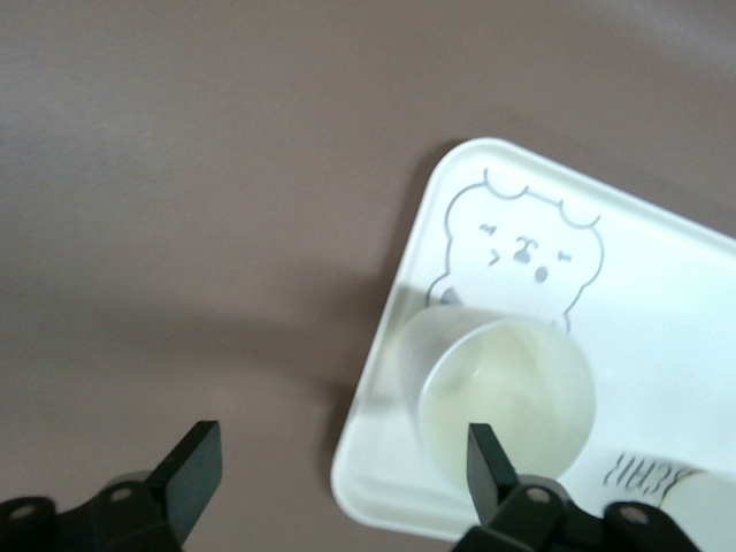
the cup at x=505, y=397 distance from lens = 25.8 centimetres
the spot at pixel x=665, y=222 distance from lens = 26.3 centimetres
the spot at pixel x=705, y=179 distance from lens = 27.3 centimetres
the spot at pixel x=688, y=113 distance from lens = 26.4 centimetres
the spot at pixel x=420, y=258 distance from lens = 24.0 centimetres
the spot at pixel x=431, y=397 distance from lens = 24.7 centimetres
